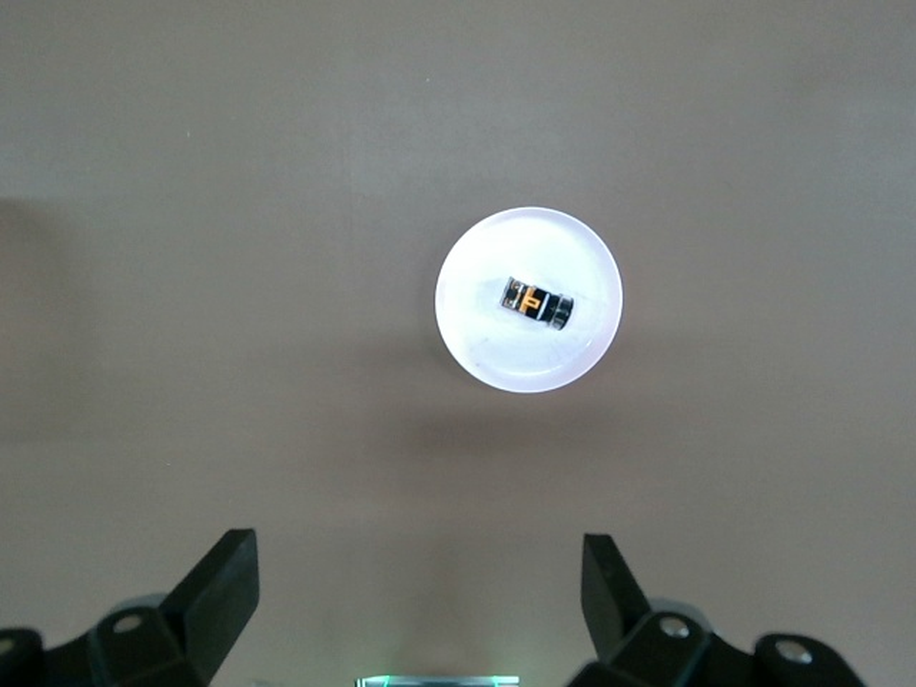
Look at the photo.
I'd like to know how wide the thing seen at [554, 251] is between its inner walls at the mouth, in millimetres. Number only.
175
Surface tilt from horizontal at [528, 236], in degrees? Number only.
4
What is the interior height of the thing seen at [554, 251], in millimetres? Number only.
15
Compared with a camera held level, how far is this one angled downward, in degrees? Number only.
79
